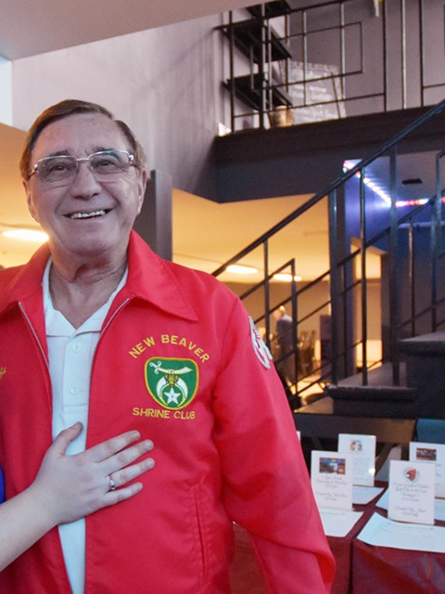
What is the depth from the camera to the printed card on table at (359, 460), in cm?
228.5
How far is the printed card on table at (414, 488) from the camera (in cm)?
190.7
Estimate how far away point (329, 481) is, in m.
2.043
